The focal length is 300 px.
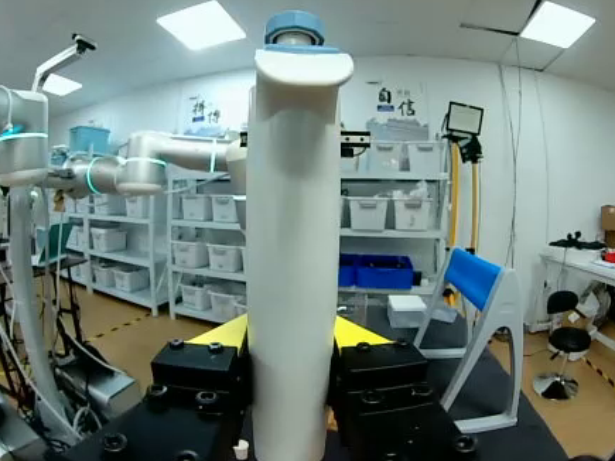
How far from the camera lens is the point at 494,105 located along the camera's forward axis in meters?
2.318

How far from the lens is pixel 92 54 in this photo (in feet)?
6.899

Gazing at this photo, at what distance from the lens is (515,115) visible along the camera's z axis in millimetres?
2269

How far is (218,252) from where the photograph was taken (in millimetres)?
2447

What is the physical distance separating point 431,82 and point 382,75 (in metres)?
0.496

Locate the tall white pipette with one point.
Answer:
[297,232]

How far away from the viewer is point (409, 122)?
99.18 inches

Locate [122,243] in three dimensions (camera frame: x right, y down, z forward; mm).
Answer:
(-2189, 195, 3058)

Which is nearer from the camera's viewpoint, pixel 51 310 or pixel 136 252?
pixel 51 310

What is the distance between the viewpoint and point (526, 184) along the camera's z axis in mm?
2300

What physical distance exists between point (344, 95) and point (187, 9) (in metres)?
1.639

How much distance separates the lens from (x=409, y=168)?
84.83 inches

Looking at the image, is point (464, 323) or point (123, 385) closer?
point (464, 323)

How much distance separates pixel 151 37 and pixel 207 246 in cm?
205.3

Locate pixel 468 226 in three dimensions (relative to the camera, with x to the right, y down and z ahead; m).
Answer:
(1.447, -0.010, 2.403)

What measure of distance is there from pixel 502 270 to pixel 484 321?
0.237ft

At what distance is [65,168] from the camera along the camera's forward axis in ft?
2.418

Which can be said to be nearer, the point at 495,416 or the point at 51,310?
the point at 495,416
